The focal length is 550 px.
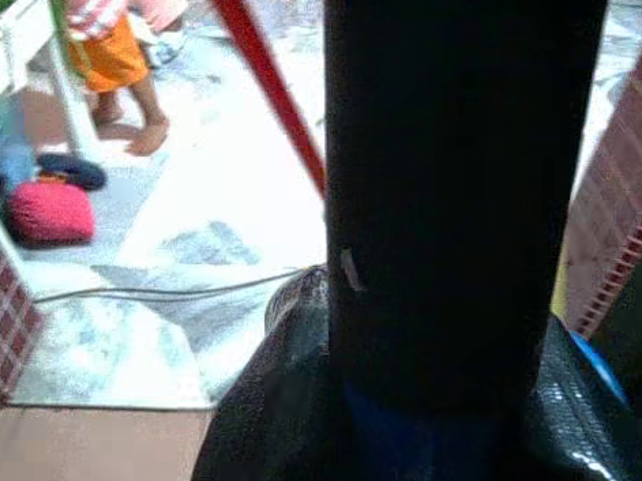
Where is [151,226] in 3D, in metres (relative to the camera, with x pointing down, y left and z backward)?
(-0.027, 0.348, -1.179)

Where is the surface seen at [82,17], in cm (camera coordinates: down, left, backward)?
(-47.3, 50.2, -122.3)

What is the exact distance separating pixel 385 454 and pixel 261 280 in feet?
3.374

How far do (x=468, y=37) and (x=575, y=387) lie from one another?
4.0cm

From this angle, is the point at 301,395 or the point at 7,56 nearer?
the point at 301,395

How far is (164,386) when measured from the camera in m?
0.919

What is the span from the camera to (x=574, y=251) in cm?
78.8

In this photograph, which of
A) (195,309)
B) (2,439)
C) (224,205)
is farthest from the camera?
(224,205)

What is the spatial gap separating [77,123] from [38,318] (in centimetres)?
46.6

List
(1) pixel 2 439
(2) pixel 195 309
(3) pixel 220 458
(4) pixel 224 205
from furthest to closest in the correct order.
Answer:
(4) pixel 224 205, (2) pixel 195 309, (1) pixel 2 439, (3) pixel 220 458

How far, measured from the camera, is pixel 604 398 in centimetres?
6.1

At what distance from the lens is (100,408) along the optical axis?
893 mm

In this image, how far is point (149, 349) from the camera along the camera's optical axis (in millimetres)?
969

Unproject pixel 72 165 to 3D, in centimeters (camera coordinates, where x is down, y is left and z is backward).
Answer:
(-16.1, 53.4, -124.1)

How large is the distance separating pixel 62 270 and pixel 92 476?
1.395 feet

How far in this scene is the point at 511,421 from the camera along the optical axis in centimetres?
6.0

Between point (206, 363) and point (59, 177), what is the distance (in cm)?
57.4

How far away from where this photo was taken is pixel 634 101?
2.090 ft

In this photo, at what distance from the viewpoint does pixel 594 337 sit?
0.763 meters

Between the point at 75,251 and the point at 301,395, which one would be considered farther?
the point at 75,251

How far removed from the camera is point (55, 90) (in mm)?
1195

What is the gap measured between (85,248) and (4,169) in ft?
0.749

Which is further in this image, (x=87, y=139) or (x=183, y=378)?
(x=87, y=139)
